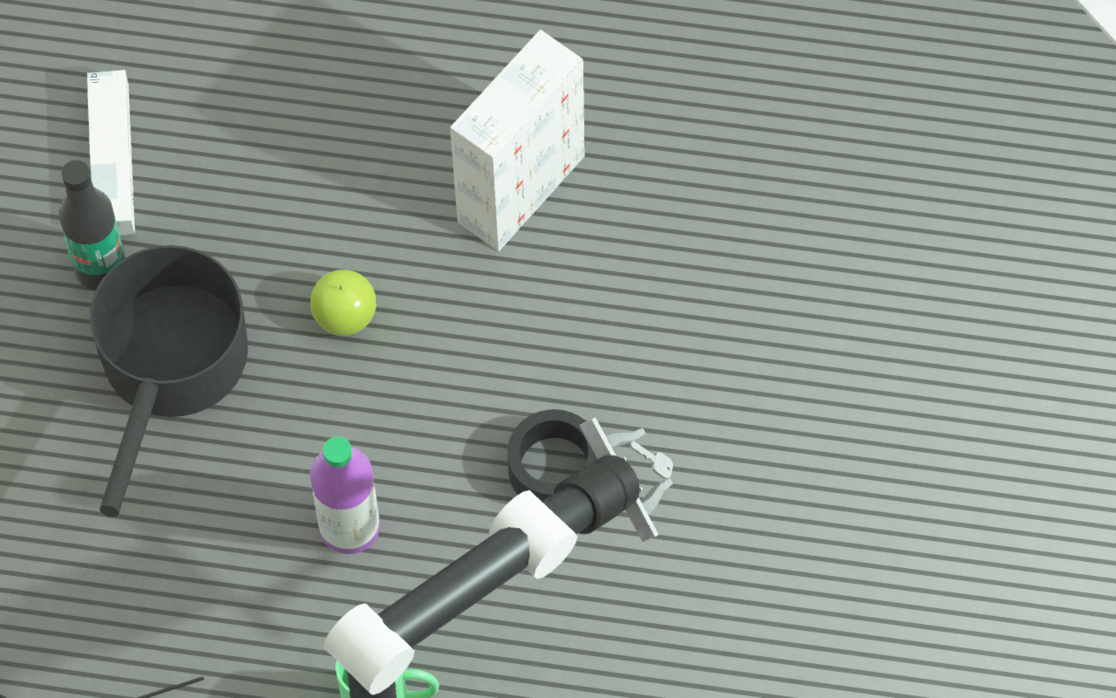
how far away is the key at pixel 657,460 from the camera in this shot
4.04 meters

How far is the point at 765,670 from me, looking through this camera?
4.28 meters

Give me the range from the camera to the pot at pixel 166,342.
4.45 meters

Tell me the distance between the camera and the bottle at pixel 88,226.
4.35 meters

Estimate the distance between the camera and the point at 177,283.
4.47 meters

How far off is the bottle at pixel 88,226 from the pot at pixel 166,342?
0.18 meters

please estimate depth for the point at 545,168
4.46 meters

